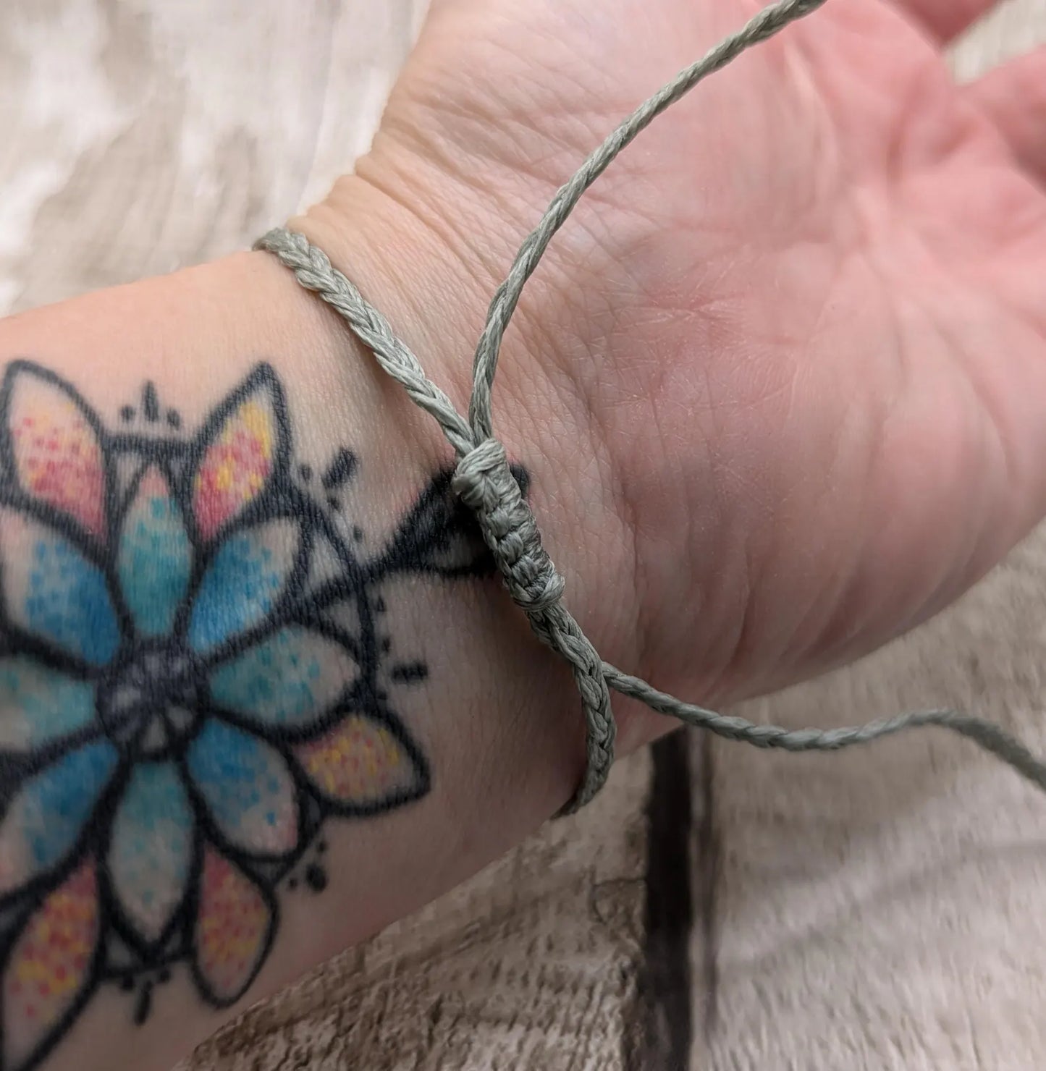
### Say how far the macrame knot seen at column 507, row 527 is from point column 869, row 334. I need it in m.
around 0.054 metres

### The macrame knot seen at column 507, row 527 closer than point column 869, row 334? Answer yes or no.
yes

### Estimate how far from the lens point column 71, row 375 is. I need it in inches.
around 5.2 inches

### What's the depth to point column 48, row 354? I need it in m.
around 0.132 metres

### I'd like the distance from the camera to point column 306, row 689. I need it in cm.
around 13.3 centimetres

